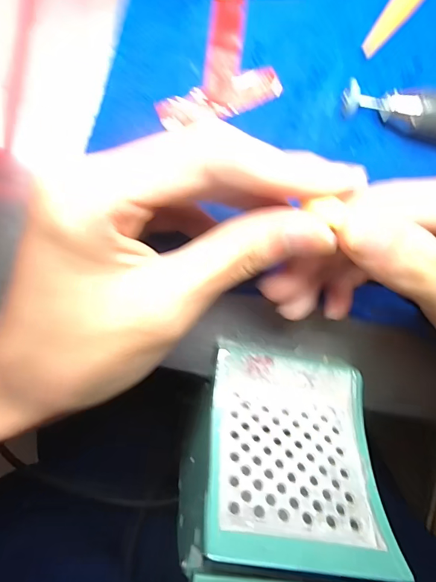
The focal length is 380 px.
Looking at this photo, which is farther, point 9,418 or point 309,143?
point 309,143

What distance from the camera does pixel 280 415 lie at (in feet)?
0.601

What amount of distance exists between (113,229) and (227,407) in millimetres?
105

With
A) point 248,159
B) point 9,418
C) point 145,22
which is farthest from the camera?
point 145,22

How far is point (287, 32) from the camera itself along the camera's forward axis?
0.184m

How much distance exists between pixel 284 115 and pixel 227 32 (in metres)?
0.047

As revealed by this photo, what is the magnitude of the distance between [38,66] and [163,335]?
152 millimetres

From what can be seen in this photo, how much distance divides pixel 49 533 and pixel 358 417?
0.238 metres

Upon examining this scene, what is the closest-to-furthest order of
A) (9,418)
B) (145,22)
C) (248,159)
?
(248,159), (9,418), (145,22)

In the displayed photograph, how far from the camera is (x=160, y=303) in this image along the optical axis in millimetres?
122

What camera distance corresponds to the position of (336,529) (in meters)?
0.153

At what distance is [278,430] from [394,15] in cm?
20.8

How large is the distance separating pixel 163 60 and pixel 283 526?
207 millimetres

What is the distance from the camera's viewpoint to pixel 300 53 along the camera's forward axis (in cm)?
18.5

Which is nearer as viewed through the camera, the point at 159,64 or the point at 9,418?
the point at 9,418

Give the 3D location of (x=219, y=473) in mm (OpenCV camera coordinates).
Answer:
(1, 74, 158)

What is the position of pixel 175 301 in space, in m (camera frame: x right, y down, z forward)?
(-0.014, 0.003, 0.122)

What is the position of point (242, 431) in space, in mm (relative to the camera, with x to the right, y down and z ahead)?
(11, 63, 174)

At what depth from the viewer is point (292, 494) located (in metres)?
0.159

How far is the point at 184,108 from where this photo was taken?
0.181 metres

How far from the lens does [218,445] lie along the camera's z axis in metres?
0.166

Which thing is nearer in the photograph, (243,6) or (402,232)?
(402,232)

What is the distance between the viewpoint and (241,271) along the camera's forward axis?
0.127 metres
